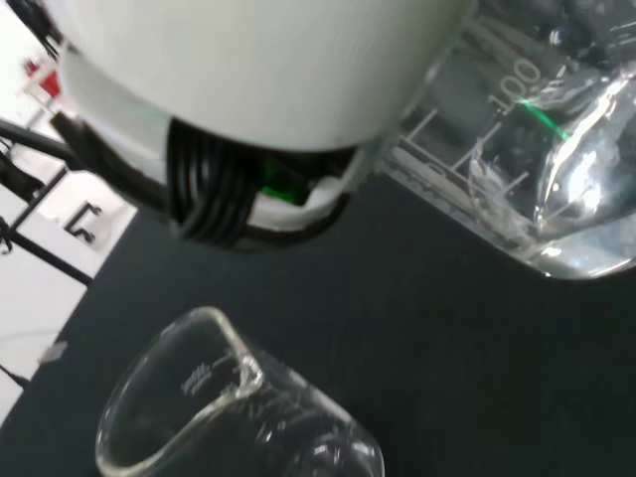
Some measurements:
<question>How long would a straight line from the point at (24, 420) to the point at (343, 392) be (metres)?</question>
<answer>around 0.368 m</answer>
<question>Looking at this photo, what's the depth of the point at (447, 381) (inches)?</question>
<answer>around 10.5 in</answer>
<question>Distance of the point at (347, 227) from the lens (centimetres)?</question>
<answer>around 39.8 cm</answer>
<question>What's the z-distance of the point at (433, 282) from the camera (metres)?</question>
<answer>around 0.311 m</answer>
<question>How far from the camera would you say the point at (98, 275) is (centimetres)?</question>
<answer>around 65.9 cm</answer>
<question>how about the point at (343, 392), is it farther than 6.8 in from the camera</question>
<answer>yep</answer>
